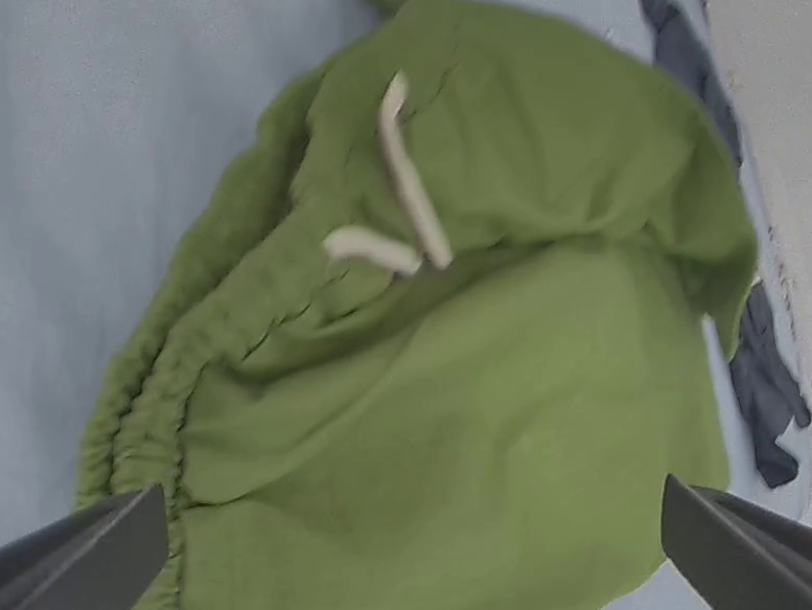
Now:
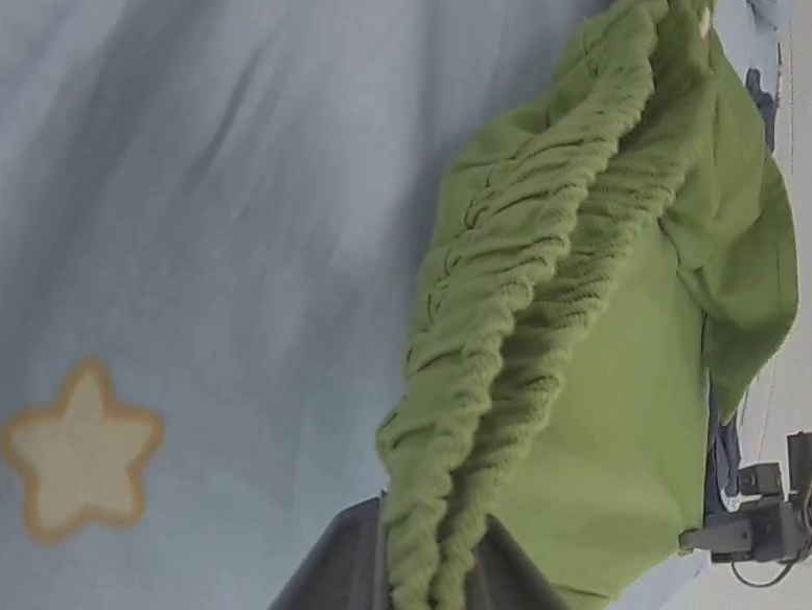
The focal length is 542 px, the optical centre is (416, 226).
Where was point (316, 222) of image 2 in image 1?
out of view
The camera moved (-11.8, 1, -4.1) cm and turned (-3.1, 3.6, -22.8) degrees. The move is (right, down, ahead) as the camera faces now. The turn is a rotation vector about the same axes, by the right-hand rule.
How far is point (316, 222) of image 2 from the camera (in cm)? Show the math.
In image 1: out of view, so can't triangulate
Depth by eye ≈ 13.9 cm
